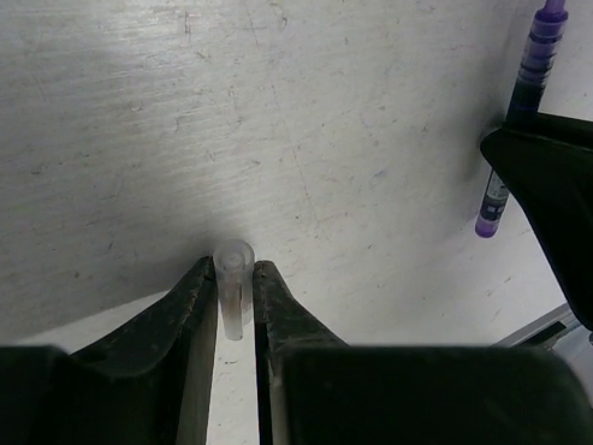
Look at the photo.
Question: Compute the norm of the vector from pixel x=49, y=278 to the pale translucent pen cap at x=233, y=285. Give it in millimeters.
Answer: 54 mm

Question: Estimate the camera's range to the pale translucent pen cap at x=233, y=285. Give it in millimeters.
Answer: 147 mm

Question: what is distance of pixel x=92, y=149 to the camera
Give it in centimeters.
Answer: 10.2 cm

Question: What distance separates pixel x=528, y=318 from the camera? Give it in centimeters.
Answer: 43.5 cm

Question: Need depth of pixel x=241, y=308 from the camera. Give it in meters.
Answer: 0.155 m

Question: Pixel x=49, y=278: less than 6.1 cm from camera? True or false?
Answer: false

